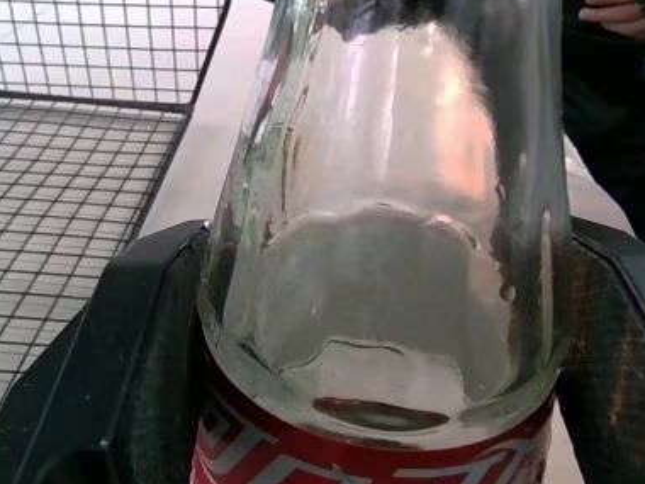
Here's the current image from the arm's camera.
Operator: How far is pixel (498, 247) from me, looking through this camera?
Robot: 75 millimetres.
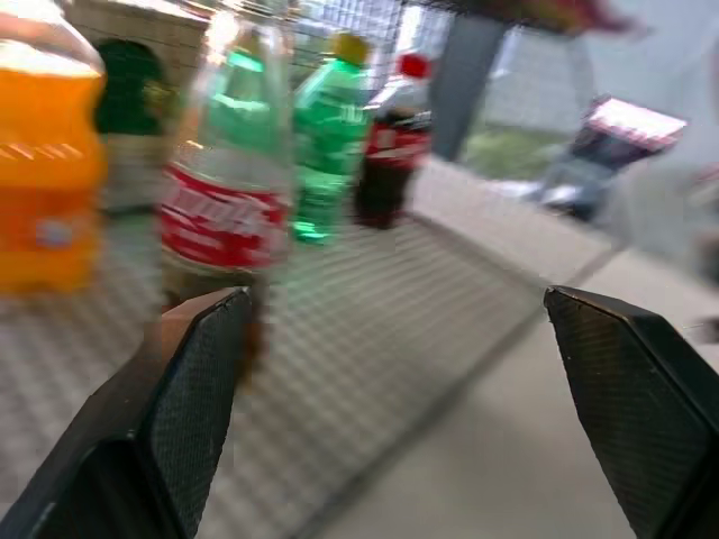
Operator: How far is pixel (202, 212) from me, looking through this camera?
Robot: 169 millimetres.
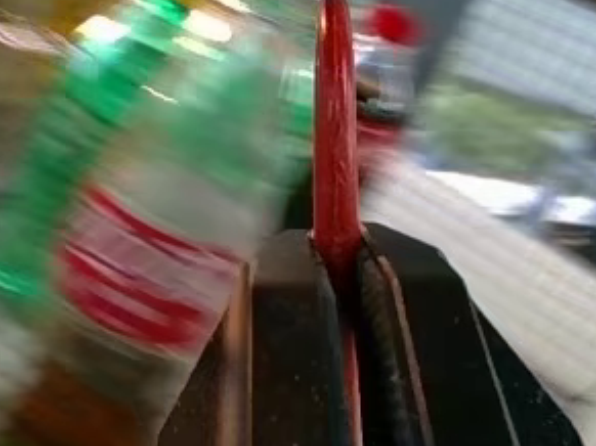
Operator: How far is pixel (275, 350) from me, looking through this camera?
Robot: 70 millimetres.
